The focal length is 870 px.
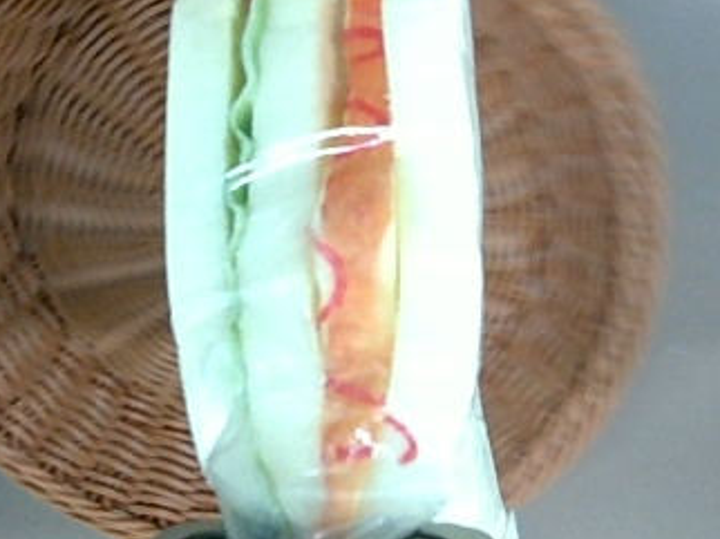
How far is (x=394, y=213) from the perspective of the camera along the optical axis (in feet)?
0.410

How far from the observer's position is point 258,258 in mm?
126

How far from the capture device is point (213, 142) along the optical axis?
0.130 metres

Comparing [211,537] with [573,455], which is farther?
[573,455]

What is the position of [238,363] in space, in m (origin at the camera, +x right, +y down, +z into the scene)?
(-0.017, 0.013, 0.128)

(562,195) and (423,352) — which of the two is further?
(562,195)

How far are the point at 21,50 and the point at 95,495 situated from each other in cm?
18.5

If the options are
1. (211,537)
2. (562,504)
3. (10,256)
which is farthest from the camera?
(562,504)

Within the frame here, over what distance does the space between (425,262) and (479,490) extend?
40mm

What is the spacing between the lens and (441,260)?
0.411 ft

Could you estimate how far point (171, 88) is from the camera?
0.134 m

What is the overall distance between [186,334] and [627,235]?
0.709ft

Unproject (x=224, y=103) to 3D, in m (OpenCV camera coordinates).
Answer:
(-0.020, -0.025, 0.131)

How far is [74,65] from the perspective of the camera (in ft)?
1.122

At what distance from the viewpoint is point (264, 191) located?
127mm

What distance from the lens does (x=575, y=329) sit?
0.341 m

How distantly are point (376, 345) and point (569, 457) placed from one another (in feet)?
0.792

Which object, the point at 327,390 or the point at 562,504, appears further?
the point at 562,504

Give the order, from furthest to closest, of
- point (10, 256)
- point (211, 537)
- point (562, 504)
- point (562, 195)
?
point (562, 504) > point (10, 256) > point (562, 195) > point (211, 537)

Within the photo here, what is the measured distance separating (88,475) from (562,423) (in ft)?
0.654

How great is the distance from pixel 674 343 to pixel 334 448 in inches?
11.88

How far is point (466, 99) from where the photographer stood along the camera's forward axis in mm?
129

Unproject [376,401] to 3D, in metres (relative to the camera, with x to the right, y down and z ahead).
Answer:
(0.003, 0.018, 0.125)
